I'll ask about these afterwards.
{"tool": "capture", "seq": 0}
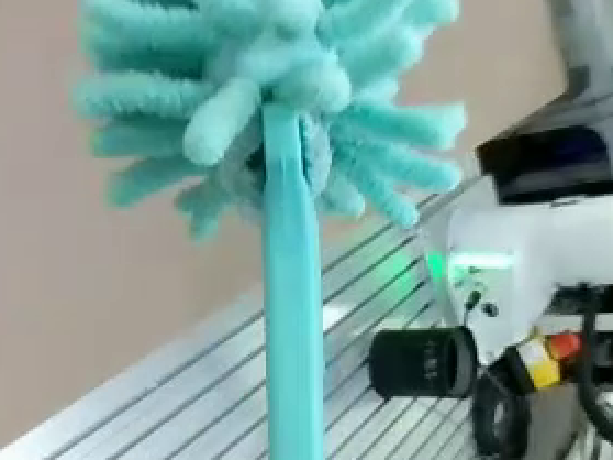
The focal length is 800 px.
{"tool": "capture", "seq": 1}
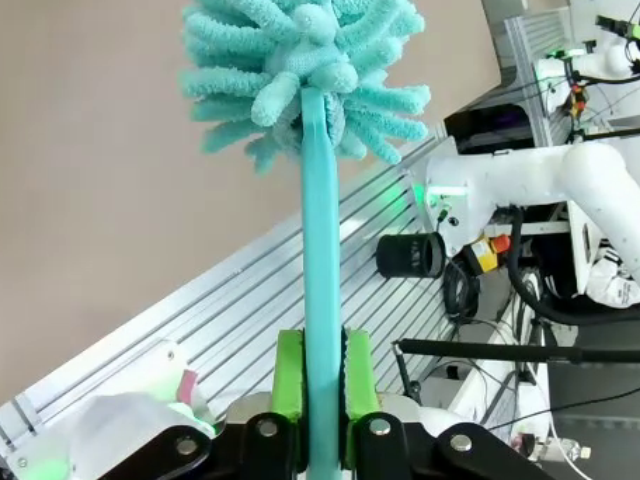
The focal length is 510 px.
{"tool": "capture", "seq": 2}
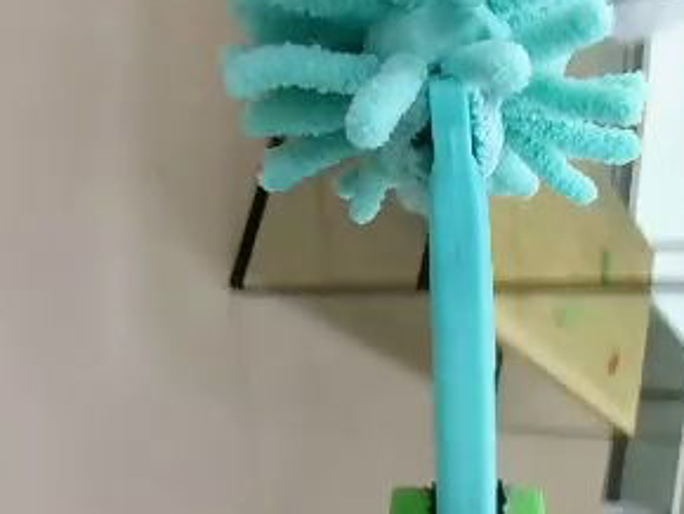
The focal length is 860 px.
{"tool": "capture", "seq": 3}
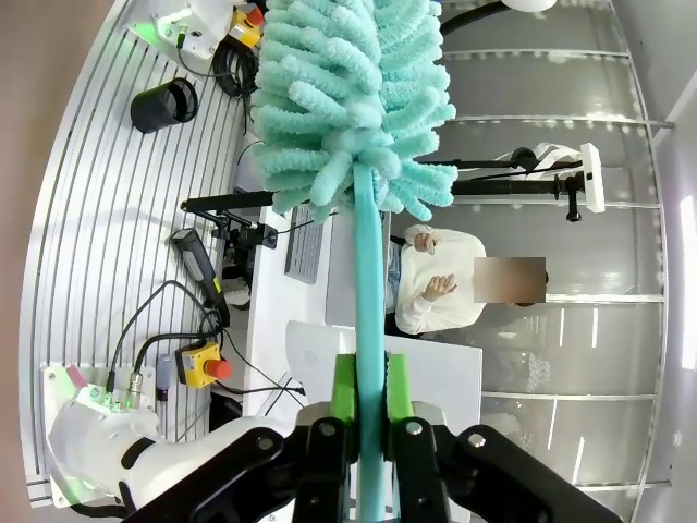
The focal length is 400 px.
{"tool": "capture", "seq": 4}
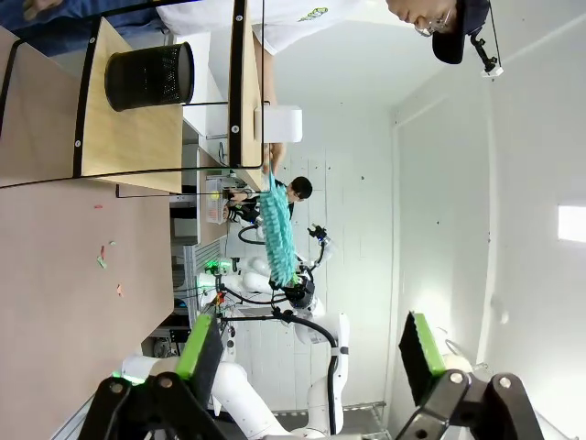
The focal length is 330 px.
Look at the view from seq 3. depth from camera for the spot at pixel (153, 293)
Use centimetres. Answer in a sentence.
From the lens, the spot at pixel (153, 293) is about 67.4 centimeters away.

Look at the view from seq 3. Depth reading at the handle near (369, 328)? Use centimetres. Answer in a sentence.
The scene depth at the handle near (369, 328) is 12.5 centimeters.

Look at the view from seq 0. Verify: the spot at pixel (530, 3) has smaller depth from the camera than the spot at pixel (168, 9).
Nope

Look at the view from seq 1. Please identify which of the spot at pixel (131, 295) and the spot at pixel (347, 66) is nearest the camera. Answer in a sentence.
Of the two, the spot at pixel (131, 295) and the spot at pixel (347, 66), the one nearest the camera is the spot at pixel (347, 66).

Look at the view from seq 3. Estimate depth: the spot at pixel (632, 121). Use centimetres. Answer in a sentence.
The photo places the spot at pixel (632, 121) at a depth of 218.0 centimeters.

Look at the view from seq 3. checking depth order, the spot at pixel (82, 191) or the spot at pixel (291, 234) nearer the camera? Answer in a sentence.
Looking at the spot at pixel (82, 191) and the spot at pixel (291, 234), the camera sits closer to the spot at pixel (82, 191).

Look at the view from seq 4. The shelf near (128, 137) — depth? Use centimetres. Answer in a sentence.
The photo places the shelf near (128, 137) at a depth of 42.7 centimeters.

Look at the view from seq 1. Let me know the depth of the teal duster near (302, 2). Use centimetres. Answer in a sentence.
Relative to the camera, the teal duster near (302, 2) sits at a depth of 13.0 centimeters.

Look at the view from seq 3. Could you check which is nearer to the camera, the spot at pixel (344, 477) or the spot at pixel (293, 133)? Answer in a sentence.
Of the spot at pixel (344, 477) and the spot at pixel (293, 133), the camera is closer to the spot at pixel (344, 477).

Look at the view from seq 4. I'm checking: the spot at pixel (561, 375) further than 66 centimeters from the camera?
Yep

